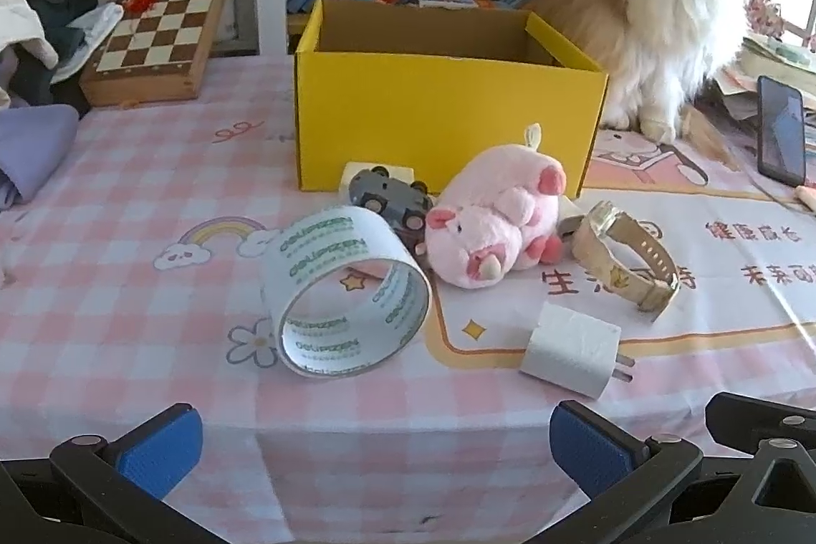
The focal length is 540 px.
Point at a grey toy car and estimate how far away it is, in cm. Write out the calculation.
Position in the image: (387, 199)
Edge pixels: (358, 171), (425, 225)
Apparent size = sqrt((425 - 358)^2 + (225 - 171)^2) = 86 px
Actual size ≈ 6.0 cm
Distance = focal length * actual size / apparent size = 540 * 6.0 / 86 = 37.7 cm
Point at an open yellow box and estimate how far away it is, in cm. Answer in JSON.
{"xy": [448, 113], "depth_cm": 38.6}
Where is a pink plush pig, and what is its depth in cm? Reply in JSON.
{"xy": [495, 217], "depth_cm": 32.2}
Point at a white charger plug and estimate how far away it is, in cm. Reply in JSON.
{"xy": [574, 350], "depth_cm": 27.8}
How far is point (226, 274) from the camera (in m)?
0.350
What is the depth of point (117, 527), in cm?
6.5
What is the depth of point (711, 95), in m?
0.655
